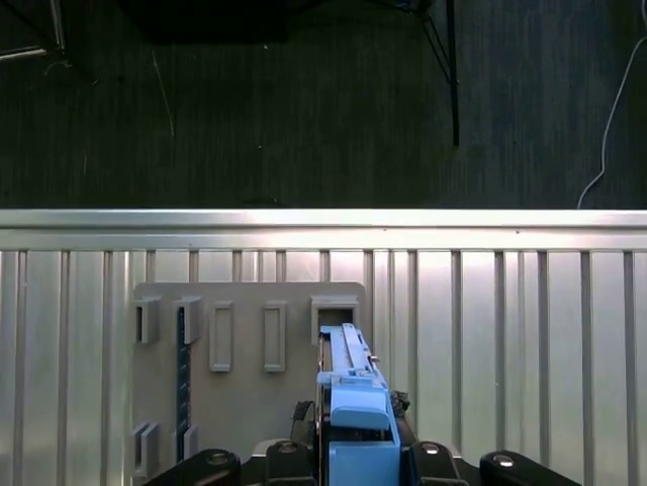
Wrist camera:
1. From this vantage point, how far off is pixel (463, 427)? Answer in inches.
14.1in.
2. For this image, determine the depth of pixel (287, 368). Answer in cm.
34.6cm.
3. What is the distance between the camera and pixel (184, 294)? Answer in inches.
13.8in.
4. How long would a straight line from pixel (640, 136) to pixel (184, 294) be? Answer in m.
1.368m.
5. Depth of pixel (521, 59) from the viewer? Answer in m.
1.160m.
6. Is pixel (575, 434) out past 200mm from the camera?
Yep.
